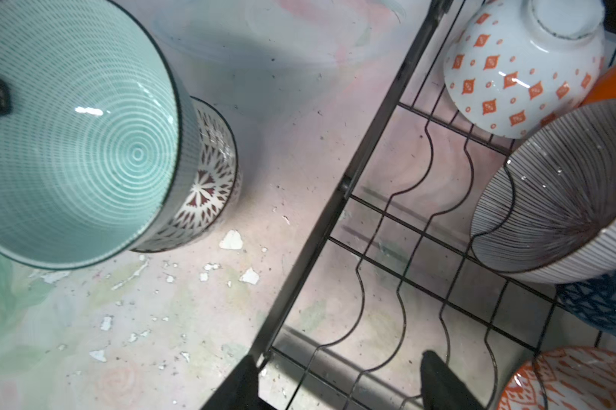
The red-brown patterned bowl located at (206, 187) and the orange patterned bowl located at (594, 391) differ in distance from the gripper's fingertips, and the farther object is the orange patterned bowl.
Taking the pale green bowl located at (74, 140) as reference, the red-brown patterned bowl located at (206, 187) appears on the right side in the photo.
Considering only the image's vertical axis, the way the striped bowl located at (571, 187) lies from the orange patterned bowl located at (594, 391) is up.
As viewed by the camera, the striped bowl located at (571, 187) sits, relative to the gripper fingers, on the right.
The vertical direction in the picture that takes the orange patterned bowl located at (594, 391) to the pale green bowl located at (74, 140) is up.
